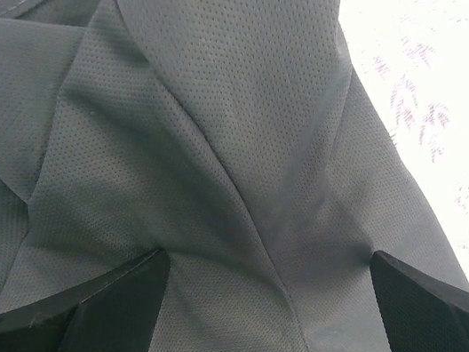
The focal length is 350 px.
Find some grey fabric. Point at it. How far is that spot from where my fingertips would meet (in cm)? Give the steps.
Where the fingertips would meet: pixel (266, 258), depth: about 14.9 cm
Grey fabric: pixel (216, 135), depth: about 11.8 cm
Forward = object depth - fingertip depth = 11.8 - 14.9 = -3.1 cm
Right of the fingertips: about -1.7 cm
Down from the fingertips: about -4.5 cm
Straight-line distance = sqrt(forward^2 + right^2 + down^2) = sqrt((-3.1)^2 + (-1.7)^2 + (-4.5)^2) = 5.7 cm
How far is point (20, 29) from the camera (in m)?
0.109
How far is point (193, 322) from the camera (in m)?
0.148
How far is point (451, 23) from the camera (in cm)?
14.3
